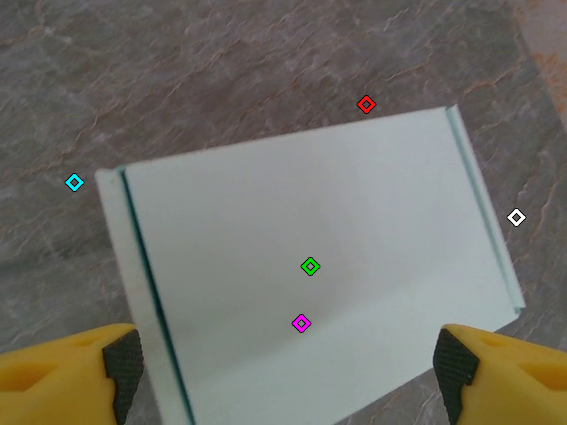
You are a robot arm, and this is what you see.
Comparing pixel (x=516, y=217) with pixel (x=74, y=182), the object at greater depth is pixel (x=516, y=217).
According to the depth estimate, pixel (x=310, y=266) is 12.2 centimeters from the camera.
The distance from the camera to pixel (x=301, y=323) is 11.8 centimeters.
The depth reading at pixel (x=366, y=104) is 20.1 centimeters.
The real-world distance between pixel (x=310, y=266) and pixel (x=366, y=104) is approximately 11.9 centimeters.
